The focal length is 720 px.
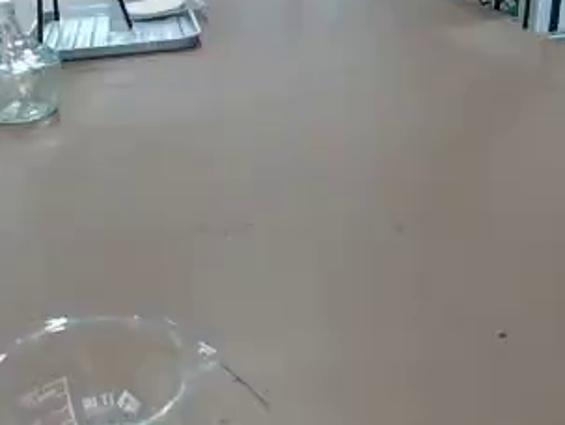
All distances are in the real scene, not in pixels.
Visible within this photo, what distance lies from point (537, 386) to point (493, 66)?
455mm

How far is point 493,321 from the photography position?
0.31 meters

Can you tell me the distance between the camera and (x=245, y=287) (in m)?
0.34

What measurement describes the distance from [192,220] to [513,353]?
0.20 meters

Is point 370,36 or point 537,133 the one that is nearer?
point 537,133

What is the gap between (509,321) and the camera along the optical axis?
0.31 meters

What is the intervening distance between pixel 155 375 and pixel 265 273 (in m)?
0.14

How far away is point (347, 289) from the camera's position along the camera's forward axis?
0.34 metres

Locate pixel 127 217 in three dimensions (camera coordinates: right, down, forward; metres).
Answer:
(-0.091, 0.003, 0.422)

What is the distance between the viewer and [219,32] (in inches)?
34.27

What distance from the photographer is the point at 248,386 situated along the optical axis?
0.916 feet

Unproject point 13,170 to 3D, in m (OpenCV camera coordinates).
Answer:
(-0.186, -0.029, 0.495)

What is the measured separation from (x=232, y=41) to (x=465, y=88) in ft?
0.99

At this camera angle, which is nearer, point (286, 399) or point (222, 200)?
point (286, 399)

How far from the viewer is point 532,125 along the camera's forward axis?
0.53m

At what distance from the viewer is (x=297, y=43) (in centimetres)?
78.9

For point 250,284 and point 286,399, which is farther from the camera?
point 250,284

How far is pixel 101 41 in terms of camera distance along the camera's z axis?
0.80m

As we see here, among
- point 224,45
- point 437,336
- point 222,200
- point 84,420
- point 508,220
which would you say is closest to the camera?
point 84,420

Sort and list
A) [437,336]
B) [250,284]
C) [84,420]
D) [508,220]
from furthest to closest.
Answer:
[508,220] → [250,284] → [437,336] → [84,420]

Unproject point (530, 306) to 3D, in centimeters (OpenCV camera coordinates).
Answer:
(10.9, 4.2, 32.1)

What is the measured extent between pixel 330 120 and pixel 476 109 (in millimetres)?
113

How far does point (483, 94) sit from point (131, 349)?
0.45m
